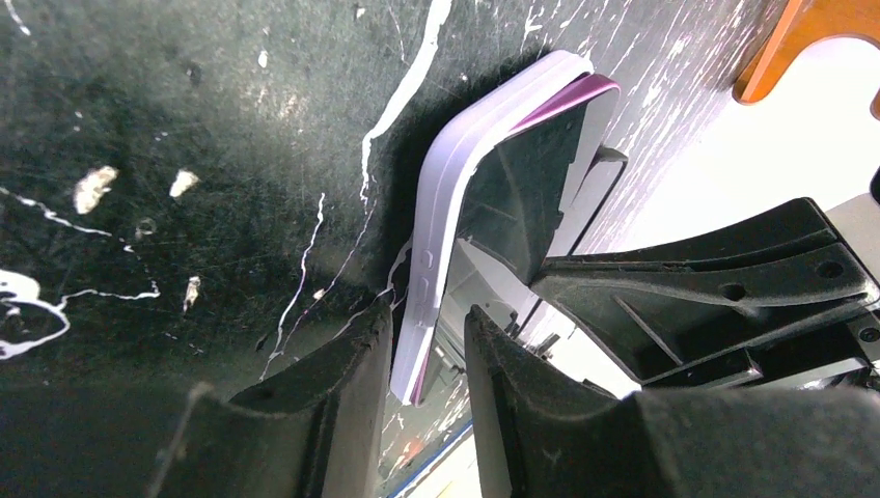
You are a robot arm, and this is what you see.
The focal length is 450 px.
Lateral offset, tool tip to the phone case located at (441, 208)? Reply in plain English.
About 0.5 centimeters to the right, I think.
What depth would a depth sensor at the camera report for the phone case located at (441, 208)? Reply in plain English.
I'd estimate 11.3 centimeters.
